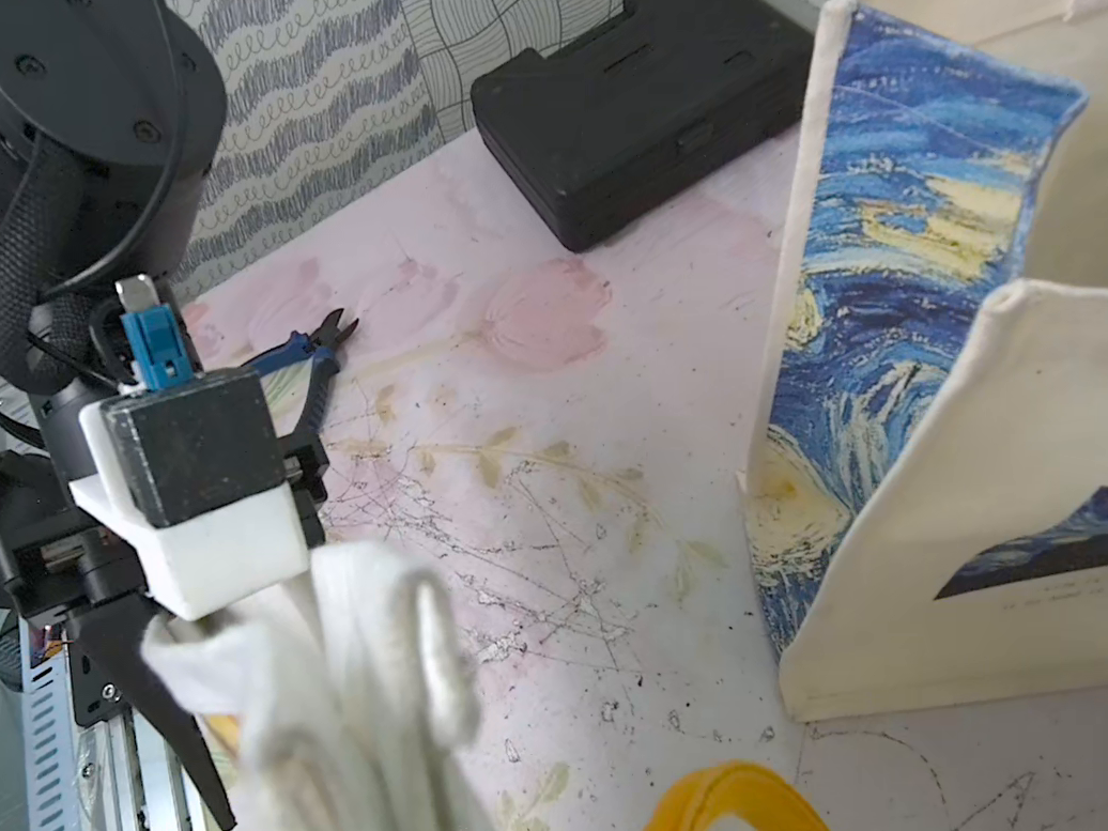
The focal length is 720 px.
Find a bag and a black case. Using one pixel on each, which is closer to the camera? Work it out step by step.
Bag: pixel (1080, 480), depth ≈ 21.4 cm
Black case: pixel (666, 93), depth ≈ 56.0 cm
Depths: 21.4 < 56.0
Closer: bag
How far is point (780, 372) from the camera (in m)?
0.362
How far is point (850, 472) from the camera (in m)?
0.361
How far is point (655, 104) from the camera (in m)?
0.558
